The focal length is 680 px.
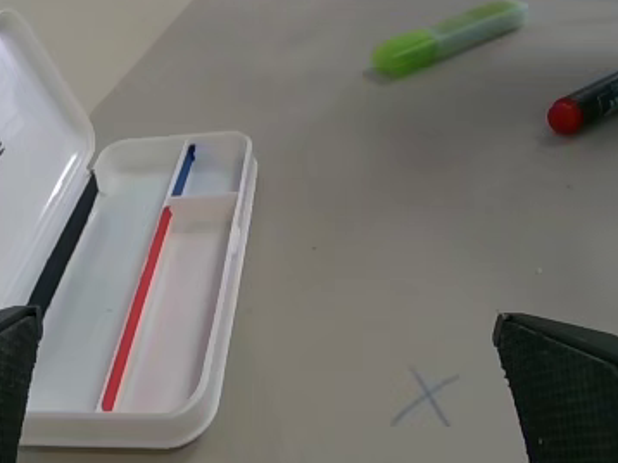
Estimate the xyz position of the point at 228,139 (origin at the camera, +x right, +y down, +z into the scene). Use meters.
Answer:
(-0.041, -0.046, 0.349)

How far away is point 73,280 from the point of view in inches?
11.49

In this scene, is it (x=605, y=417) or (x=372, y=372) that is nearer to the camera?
(x=605, y=417)

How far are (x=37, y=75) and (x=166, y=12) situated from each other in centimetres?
29.2

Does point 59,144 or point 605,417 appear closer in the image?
point 605,417

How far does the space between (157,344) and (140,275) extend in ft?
0.13

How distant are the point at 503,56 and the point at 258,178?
0.19 meters

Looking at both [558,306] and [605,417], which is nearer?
[605,417]

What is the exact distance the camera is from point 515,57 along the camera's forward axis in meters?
0.45

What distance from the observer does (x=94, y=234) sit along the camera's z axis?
31.9cm

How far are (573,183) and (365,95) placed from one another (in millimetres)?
141

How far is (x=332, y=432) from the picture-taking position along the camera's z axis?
221mm

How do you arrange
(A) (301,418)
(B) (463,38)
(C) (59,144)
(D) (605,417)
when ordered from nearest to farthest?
(D) (605,417), (A) (301,418), (C) (59,144), (B) (463,38)

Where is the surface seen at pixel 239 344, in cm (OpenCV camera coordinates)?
(-2.6, 4.3, 25.4)

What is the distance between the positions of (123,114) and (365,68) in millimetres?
157

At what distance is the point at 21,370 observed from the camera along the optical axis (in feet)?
0.29

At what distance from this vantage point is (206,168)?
1.138ft

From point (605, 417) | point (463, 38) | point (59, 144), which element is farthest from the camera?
point (463, 38)

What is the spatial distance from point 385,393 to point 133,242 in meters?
0.14

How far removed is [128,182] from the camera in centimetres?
35.7

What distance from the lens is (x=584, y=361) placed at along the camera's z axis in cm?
8.5

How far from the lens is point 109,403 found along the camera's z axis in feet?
0.76

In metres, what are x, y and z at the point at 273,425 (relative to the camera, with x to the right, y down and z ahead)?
(-0.012, 0.065, 0.225)
